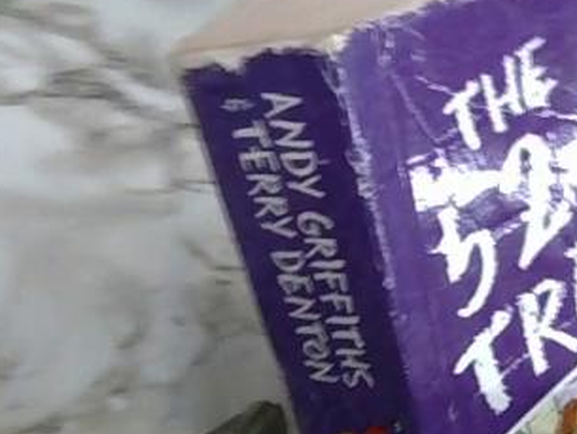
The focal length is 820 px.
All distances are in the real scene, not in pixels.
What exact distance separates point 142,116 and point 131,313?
86 mm

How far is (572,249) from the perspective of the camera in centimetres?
11.7

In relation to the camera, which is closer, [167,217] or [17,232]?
[17,232]

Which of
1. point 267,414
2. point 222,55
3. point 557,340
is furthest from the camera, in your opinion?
point 267,414

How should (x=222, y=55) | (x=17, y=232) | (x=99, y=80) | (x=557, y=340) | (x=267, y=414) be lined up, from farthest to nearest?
(x=99, y=80) → (x=17, y=232) → (x=267, y=414) → (x=557, y=340) → (x=222, y=55)

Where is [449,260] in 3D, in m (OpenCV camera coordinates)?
(0.021, 0.006, 0.106)

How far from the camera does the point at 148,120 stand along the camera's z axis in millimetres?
389

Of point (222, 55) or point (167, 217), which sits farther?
point (167, 217)

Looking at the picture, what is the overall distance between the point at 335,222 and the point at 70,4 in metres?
0.300

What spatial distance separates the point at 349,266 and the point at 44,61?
285 mm

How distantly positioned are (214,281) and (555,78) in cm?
30.2

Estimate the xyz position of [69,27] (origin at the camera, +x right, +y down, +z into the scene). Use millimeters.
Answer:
(-84, -74, 371)

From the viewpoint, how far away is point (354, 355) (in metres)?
0.107

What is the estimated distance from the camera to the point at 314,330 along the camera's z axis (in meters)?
0.109

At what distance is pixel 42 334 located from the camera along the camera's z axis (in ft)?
1.120

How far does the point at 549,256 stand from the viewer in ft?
0.377

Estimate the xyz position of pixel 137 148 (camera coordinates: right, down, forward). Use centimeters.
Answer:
(-6.1, -2.8, 38.3)

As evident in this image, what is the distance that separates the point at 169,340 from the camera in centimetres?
37.7

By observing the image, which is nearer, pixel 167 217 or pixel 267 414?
pixel 267 414

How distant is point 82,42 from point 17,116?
0.044m

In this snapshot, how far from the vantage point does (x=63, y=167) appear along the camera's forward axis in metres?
0.360

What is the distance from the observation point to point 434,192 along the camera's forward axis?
102mm

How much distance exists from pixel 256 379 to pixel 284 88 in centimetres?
32.4
